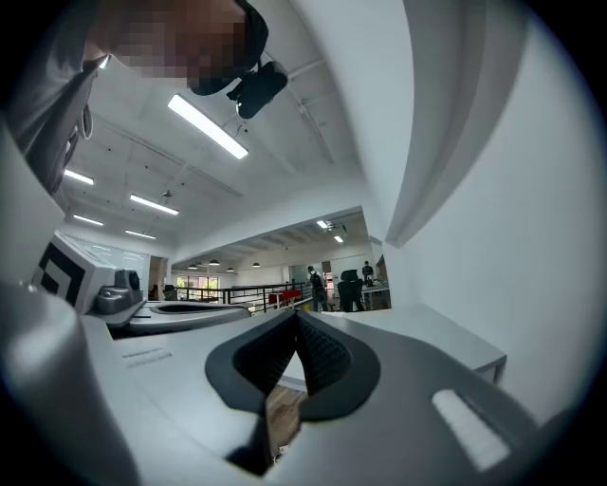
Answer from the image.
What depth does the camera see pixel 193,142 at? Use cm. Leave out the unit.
186.3

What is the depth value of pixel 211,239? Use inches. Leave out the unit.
152.4

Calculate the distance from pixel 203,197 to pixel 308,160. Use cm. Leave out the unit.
311.9

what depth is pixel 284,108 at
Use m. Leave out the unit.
1.566

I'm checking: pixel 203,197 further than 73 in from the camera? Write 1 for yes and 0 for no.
1

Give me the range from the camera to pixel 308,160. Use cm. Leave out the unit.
261.4

